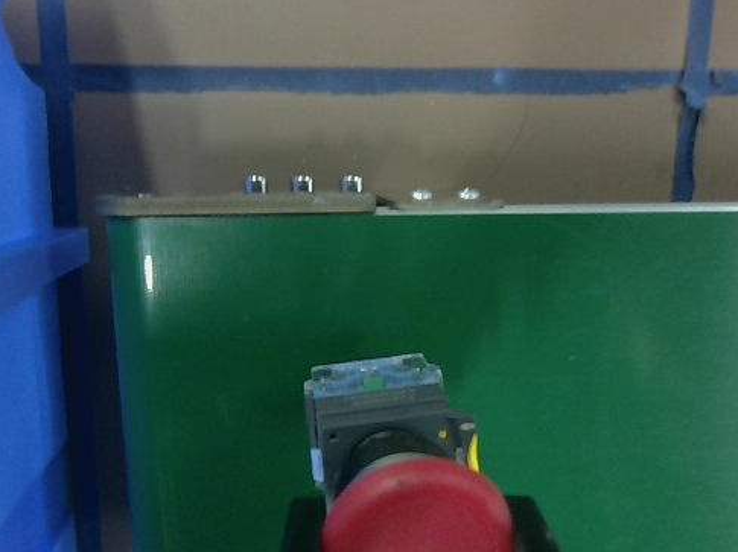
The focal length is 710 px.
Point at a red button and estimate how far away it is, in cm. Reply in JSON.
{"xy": [417, 539], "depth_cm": 13.6}
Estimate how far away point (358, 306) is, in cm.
21.1
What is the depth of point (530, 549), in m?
0.13
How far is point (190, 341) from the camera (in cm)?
20.8
